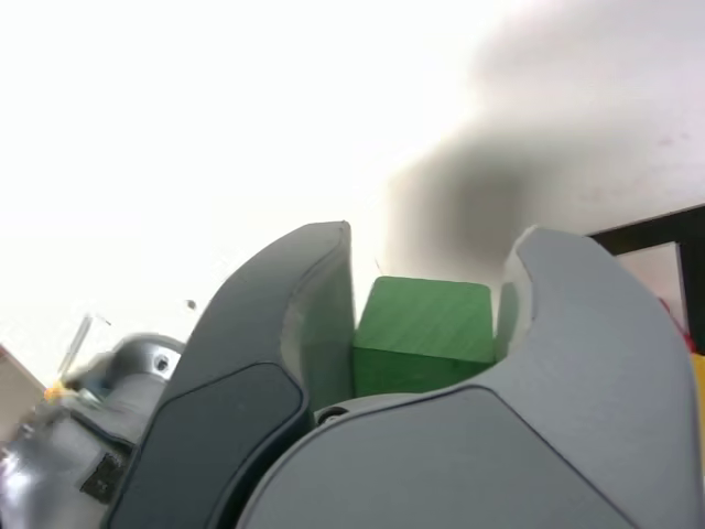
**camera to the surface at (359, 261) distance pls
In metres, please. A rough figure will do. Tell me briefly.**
The distance from the camera to the surface at (359, 261) is 0.27 m.

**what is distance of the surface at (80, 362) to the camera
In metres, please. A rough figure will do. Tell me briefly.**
The depth of the surface at (80, 362) is 0.40 m.

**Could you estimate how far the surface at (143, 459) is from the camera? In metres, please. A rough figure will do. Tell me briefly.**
The camera is separated from the surface at (143, 459) by 0.06 m.

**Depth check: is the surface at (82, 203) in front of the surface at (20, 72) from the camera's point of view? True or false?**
False

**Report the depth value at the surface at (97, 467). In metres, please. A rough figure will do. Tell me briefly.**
The range from the camera to the surface at (97, 467) is 0.29 m.

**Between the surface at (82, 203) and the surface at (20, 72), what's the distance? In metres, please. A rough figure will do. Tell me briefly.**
Going straight from the surface at (82, 203) to the surface at (20, 72) covers 0.08 m.

